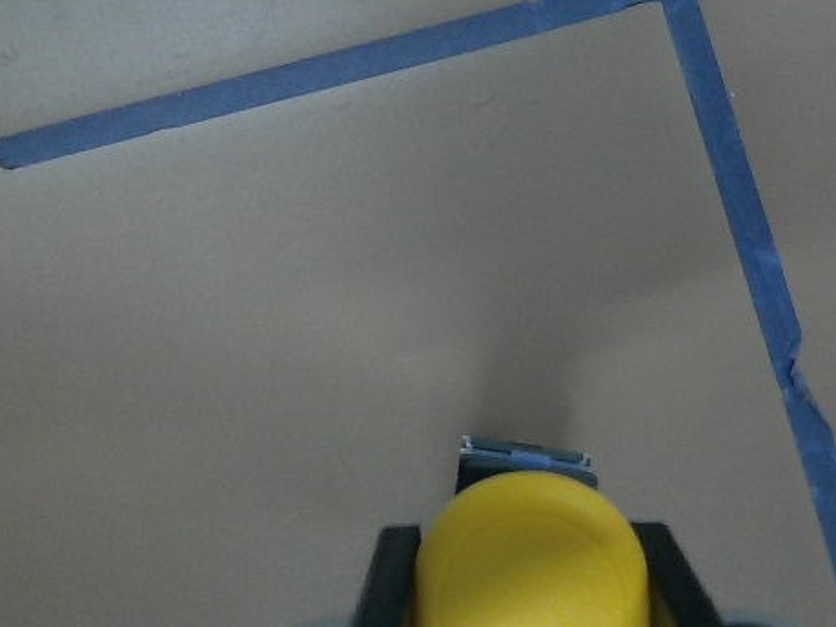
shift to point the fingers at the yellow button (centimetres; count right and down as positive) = [0.0, -1.1]
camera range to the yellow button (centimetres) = 14.1
